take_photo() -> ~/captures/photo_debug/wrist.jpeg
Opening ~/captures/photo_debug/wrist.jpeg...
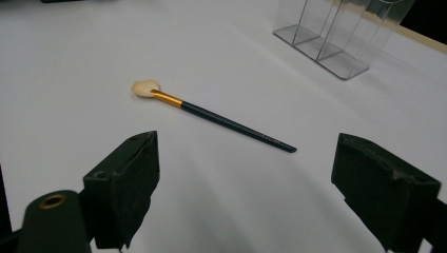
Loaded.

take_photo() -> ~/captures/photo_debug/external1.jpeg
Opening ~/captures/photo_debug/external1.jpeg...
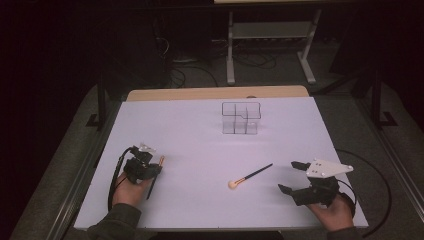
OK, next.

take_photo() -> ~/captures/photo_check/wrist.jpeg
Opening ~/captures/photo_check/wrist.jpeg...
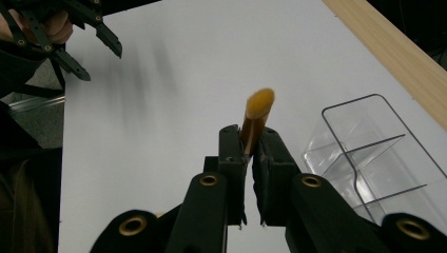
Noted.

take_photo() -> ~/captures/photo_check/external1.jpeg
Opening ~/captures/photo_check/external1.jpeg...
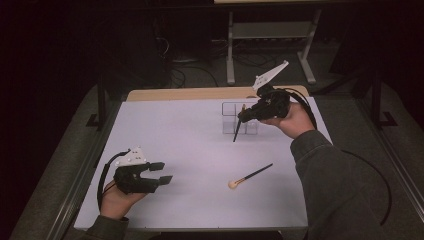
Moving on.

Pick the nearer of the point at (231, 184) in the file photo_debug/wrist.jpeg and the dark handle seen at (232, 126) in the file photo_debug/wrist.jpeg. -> point at (231, 184) in the file photo_debug/wrist.jpeg
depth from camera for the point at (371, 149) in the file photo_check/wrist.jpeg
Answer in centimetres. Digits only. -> 20.6
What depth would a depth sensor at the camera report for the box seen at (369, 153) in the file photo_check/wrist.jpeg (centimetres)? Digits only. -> 21.7
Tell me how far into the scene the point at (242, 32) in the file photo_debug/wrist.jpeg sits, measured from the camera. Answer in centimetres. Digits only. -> 32.0
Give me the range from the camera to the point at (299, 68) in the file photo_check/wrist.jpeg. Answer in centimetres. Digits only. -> 36.8
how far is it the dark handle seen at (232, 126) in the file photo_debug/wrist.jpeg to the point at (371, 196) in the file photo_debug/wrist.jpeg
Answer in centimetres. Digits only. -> 13.4
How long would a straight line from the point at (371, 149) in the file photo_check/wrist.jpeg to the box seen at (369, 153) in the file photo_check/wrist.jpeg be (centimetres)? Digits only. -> 1.3
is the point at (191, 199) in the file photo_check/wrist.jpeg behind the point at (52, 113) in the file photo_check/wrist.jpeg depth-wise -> Nope.
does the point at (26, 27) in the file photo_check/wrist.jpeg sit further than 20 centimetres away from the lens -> Yep.
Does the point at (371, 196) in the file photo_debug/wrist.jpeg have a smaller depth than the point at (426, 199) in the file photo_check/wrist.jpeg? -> Yep.
